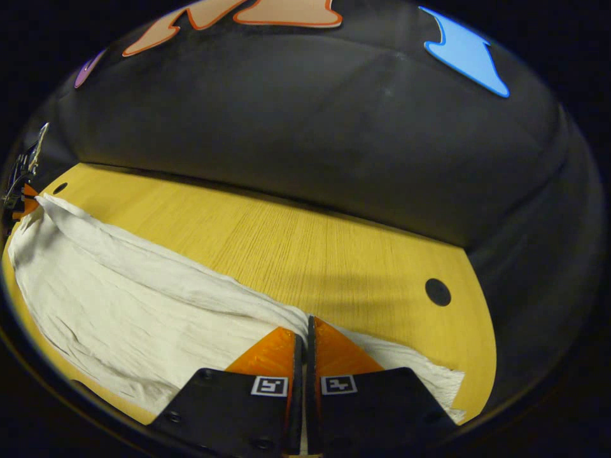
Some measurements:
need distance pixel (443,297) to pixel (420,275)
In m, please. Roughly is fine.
Best guess: 0.06 metres.
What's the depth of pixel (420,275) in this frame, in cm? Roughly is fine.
Approximately 27 centimetres.
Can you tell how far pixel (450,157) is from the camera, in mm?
Around 226 millimetres.
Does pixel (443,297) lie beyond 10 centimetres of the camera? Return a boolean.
True
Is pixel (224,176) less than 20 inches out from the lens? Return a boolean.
True
